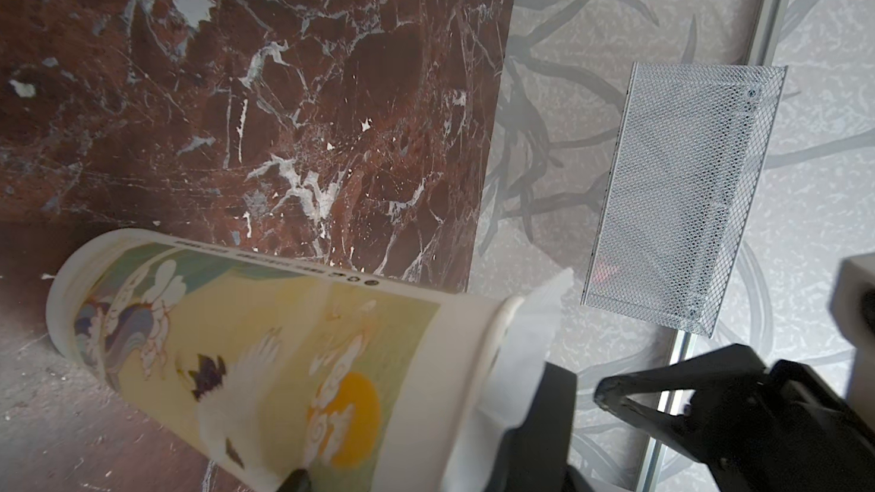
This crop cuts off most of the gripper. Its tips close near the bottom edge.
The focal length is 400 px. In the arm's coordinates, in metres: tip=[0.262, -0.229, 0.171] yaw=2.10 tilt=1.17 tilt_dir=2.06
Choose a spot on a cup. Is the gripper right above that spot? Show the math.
Cup: pixel (239, 362)
Going straight down, the gripper lands at: (146, 368)
Error right in the picture ~ 0.002 m
Error up in the picture ~ 0.016 m
Picture right, in the arm's axes = (cos(yaw), sin(yaw)) = (cos(2.10), sin(2.10)) = (-0.505, 0.863)
Picture up, in the arm's axes = (-sin(yaw), cos(yaw)) = (-0.863, -0.505)
Move = error right * picture right + error up * picture up = 0.002 * (-0.505, 0.863) + 0.016 * (-0.863, -0.505) = (-0.015, -0.006) m
New position = tip + move = (0.262, -0.229) + (-0.015, -0.006) = (0.247, -0.235) m
Distance to move = sqrt((-0.015)**2 + (-0.006)**2) = 0.016 m
Lined up (within 0.02 m)? 0.016 < 0.02, so yes
